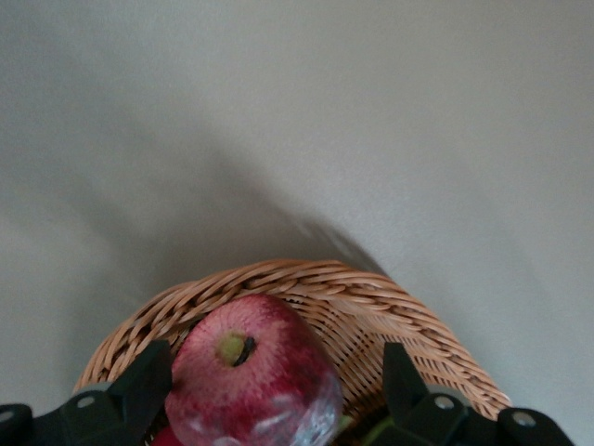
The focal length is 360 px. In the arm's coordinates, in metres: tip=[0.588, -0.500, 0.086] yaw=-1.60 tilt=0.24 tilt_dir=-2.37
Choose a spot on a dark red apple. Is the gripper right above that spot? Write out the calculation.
Dark red apple: at (251, 381)
Where the gripper would land: (277, 363)
Error right in the image ≈ -0.012 m
Error up in the image ≈ 0.005 m (measured parallel to the ground, though from here the point appears below the landing spot)
Image right, in the arm's axes = (cos(yaw), sin(yaw)) = (cos(-1.60), sin(-1.60)) = (-0.029, -1.000)
Image up, in the arm's axes = (-sin(yaw), cos(yaw)) = (1.000, -0.029)
Move = error right * image right + error up * image up = -0.012 * (-0.029, -1.000) + 0.005 * (1.000, -0.029) = (0.005, 0.012) m
New position = tip + move = (0.588, -0.500) + (0.005, 0.012) = (0.593, -0.488) m
Length of the move = sqrt(0.005^2 + 0.012^2) = 0.013 m
Lined up (within 0.02 m)? 0.013 < 0.02, so yes
